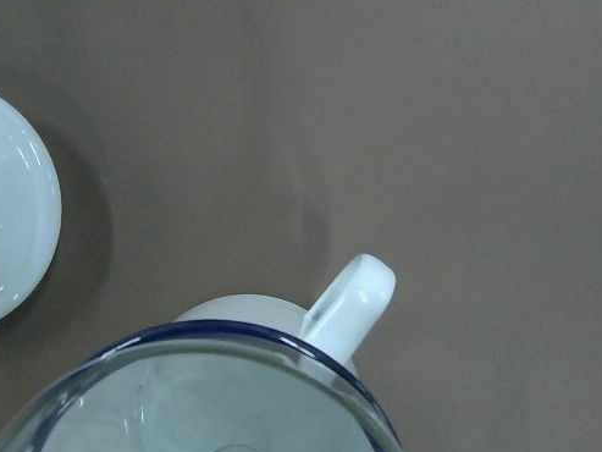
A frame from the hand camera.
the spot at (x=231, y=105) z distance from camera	24.4 centimetres.
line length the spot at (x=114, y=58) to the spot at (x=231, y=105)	5.3 centimetres.
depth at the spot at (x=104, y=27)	24.5 centimetres.
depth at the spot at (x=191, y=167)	24.5 centimetres.
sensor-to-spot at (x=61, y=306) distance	24.8 centimetres.
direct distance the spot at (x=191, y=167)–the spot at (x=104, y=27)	6.9 centimetres.
